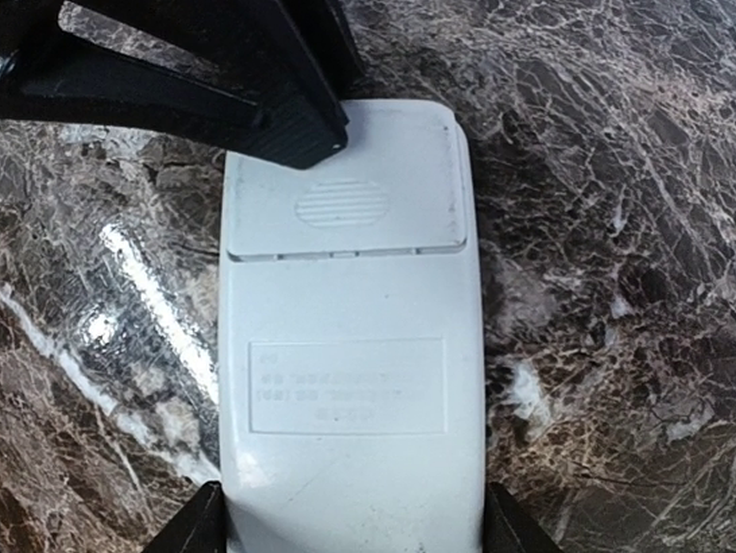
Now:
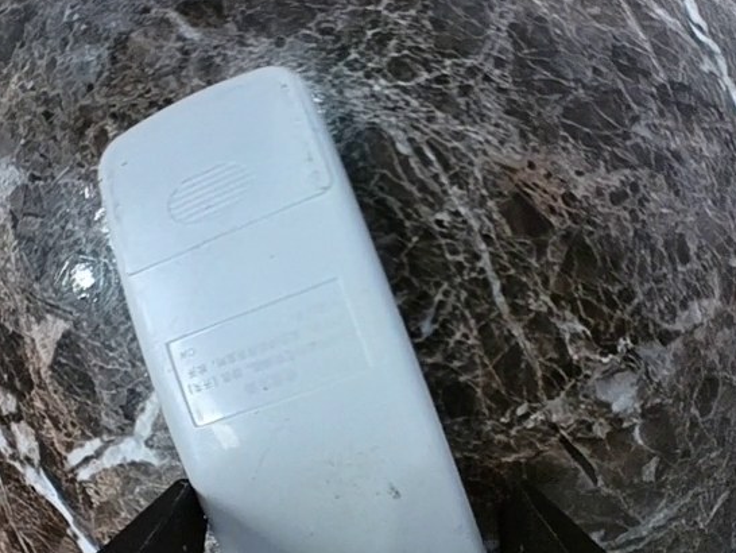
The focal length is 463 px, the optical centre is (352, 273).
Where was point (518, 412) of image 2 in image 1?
[698, 291]
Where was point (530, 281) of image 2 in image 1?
[683, 179]
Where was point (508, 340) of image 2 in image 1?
[679, 229]
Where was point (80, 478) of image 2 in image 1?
hidden
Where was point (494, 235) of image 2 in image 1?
[649, 144]
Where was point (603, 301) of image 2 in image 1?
[735, 194]
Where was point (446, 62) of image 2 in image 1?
[578, 11]
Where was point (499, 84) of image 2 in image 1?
[621, 28]
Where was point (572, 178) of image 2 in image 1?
[691, 99]
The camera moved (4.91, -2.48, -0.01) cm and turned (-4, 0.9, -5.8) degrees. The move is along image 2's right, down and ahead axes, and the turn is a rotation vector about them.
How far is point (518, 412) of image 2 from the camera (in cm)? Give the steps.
In image 1: (698, 291)
Lens distortion: too large to triangulate
Depth: about 9.8 cm
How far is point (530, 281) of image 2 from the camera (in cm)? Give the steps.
In image 1: (683, 179)
Lens distortion: too large to triangulate
Depth: about 10.0 cm
